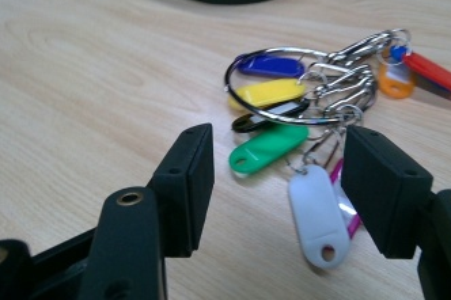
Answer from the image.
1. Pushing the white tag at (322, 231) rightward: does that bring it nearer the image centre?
no
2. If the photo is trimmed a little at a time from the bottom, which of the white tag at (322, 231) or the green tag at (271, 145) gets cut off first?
the white tag
